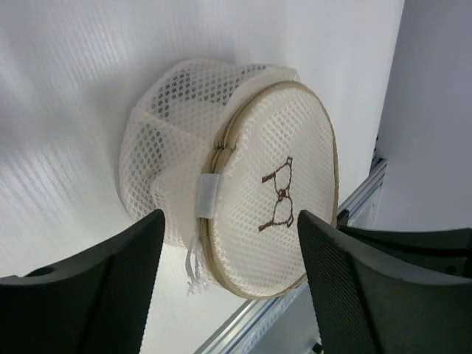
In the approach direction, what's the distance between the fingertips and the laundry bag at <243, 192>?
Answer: 0.024 meters.
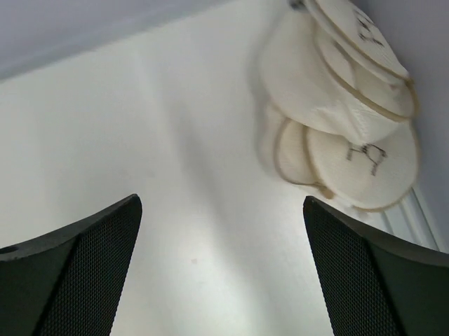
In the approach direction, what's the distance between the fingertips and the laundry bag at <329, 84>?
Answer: 0.194 meters.
